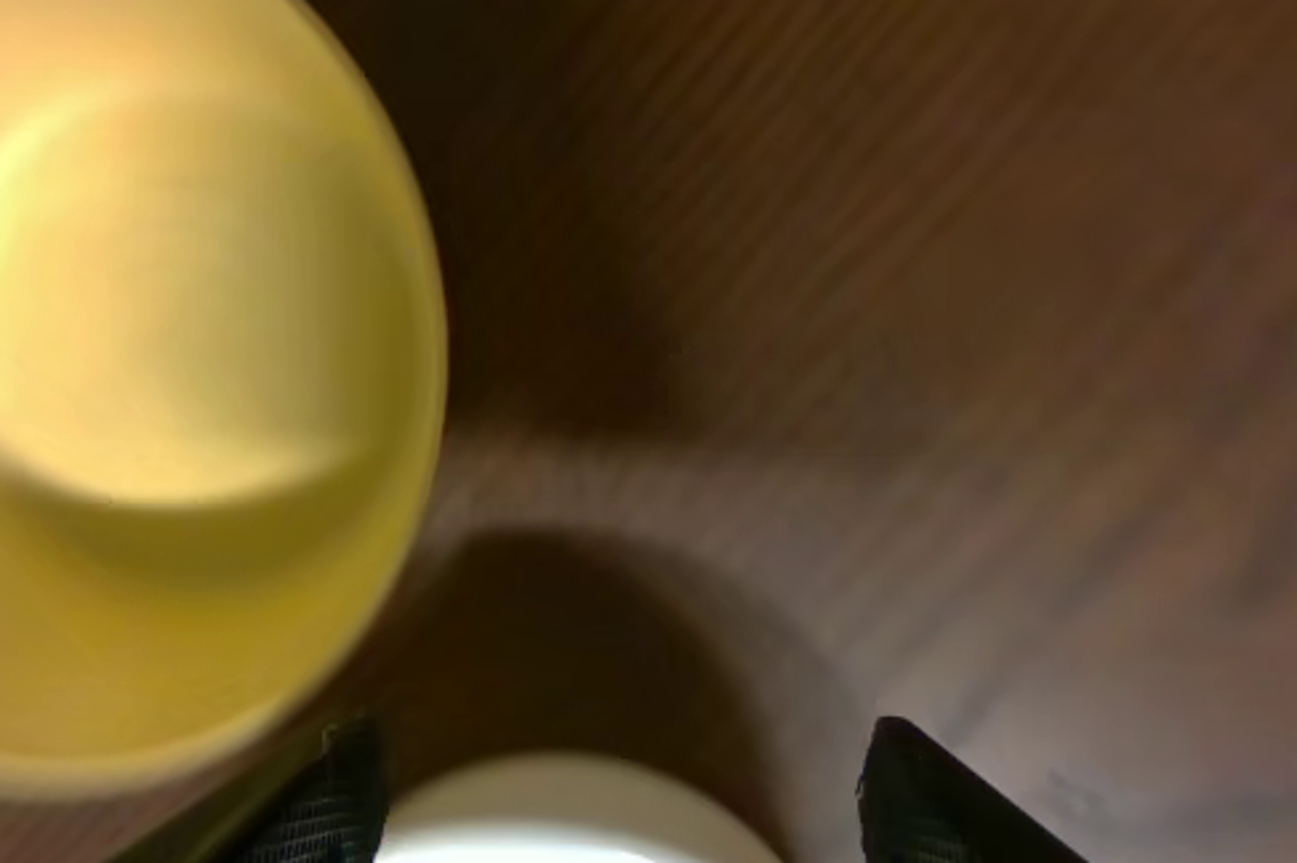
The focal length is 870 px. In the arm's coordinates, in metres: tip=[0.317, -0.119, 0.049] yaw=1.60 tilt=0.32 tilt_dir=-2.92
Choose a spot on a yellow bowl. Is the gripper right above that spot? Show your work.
Yellow bowl: pixel (107, 294)
Spot straight below the gripper: (634, 625)
Gap right in the picture ≈ -0.094 m
Gap up in the picture ≈ 0.058 m
Picture right, in the arm's axes = (cos(yaw), sin(yaw)) = (cos(1.60), sin(1.60)) = (-0.029, 1.000)
Picture up, in the arm's axes = (-sin(yaw), cos(yaw)) = (-1.000, -0.029)
Move = gap right × picture right + gap up × picture up = -0.094 × (-0.029, 1.000) + 0.058 × (-1.000, -0.029) = (-0.055, -0.096) m
New position = tip + move = (0.317, -0.119) + (-0.055, -0.096) = (0.262, -0.215) m
Length of the move = √((-0.055)² + (-0.096)²) = 0.111 m
Lined up (within 0.02 m)? 0.111 ≥ 0.02, so no
